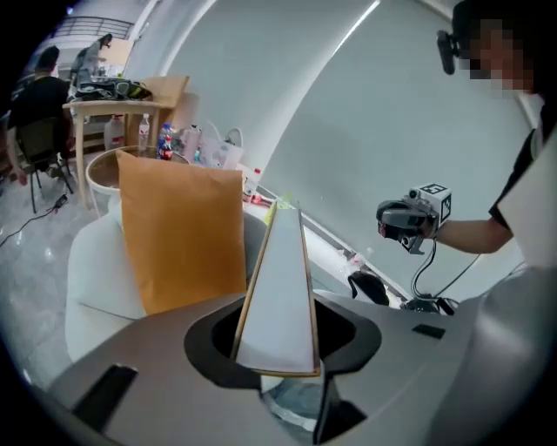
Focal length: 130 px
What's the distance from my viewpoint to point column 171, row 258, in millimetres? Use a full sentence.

Point column 171, row 258 appears at a camera distance of 233 millimetres.

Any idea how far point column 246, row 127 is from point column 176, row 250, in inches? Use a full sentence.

The estimated distance from point column 176, row 250 to point column 246, row 127 is 35.6 inches.

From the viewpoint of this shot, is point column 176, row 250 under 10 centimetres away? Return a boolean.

False

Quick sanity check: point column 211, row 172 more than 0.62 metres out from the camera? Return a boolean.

False

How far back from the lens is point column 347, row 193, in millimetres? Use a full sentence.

Point column 347, row 193 is at a depth of 704 millimetres.

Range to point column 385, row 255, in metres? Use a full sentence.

The distance from the camera to point column 385, row 255 is 0.739 metres.

